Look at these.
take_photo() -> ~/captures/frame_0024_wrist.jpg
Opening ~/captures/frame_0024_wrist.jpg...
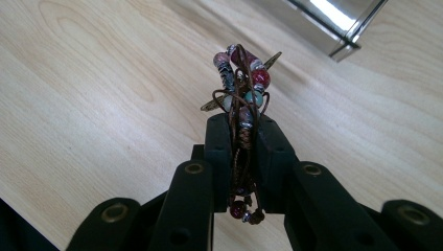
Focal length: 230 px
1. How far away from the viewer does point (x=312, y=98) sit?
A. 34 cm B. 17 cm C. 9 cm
B
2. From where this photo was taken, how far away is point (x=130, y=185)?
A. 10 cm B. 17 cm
B
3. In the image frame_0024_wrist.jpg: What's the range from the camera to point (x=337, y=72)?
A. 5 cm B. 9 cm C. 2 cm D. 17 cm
D
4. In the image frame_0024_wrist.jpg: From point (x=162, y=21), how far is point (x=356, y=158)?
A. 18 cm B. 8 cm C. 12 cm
A
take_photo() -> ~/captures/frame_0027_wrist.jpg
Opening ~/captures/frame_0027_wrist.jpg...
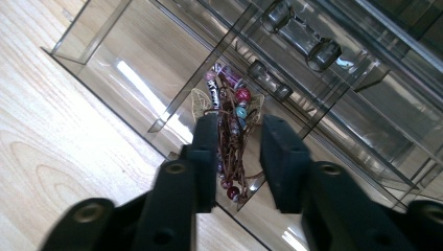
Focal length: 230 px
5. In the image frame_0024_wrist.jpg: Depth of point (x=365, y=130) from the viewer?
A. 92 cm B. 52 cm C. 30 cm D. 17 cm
D
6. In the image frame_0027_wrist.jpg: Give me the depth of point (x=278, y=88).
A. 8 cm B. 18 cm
B
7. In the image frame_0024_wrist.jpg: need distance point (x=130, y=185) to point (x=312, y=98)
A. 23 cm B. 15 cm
B
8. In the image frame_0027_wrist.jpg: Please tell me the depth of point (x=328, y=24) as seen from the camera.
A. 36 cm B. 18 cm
B
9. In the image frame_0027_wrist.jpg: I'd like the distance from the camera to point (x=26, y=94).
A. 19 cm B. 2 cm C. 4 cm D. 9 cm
A
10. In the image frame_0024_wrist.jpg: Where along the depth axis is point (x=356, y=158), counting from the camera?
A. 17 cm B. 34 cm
A
